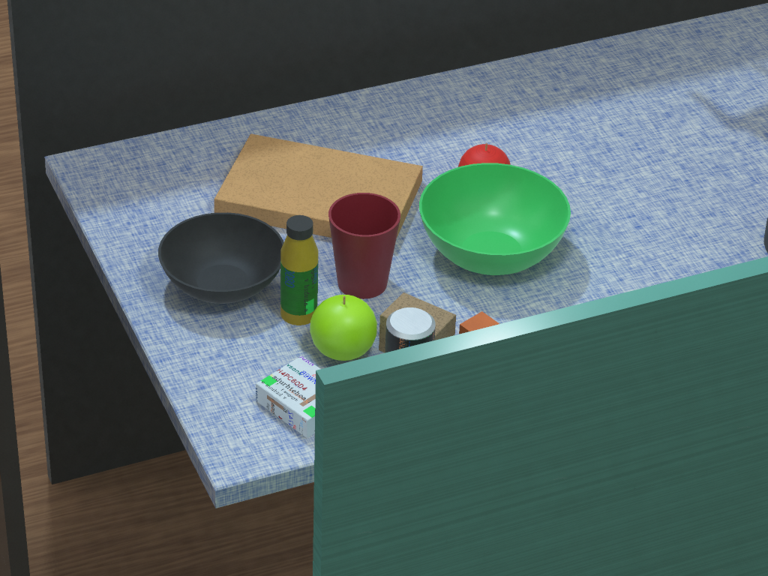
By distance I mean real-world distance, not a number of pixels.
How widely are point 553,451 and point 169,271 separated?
72.1 cm

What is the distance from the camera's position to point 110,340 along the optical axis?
3264mm

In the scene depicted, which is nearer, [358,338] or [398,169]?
[358,338]

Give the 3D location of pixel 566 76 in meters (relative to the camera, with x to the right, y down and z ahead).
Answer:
(0.244, -0.283, 3.110)

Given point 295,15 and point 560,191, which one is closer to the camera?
point 560,191

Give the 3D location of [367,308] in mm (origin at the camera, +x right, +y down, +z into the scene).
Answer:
(-18, 23, 2628)

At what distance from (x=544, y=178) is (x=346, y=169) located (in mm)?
252

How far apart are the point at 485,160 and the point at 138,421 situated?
789 millimetres

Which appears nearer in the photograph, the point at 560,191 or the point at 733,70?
the point at 560,191

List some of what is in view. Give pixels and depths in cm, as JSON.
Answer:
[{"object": "bowl", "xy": [221, 256], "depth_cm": 277.9}, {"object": "box", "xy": [291, 394], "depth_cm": 256.2}]

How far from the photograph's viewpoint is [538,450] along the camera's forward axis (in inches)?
84.27

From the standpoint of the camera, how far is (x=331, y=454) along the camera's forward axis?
2036mm

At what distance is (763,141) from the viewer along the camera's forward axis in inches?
118.40

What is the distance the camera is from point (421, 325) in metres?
2.50

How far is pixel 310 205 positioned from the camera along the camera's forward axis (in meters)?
2.83

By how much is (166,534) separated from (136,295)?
26.77 inches

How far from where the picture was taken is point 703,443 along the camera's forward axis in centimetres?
223.0

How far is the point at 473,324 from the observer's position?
265.2cm
